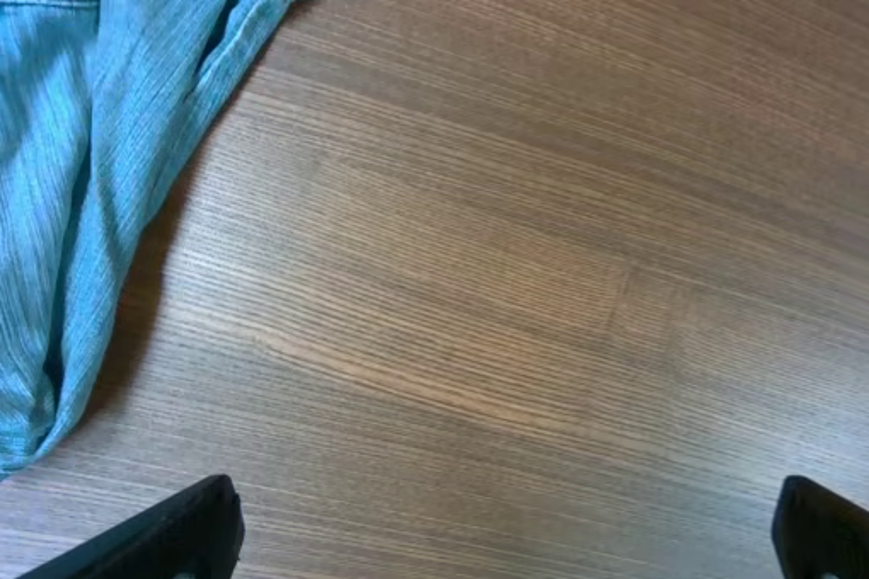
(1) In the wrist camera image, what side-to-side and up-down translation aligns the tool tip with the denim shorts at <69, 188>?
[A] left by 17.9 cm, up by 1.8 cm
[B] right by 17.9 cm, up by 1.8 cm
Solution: A
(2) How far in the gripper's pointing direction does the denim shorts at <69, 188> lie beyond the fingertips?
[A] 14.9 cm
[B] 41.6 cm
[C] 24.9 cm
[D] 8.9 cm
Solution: A
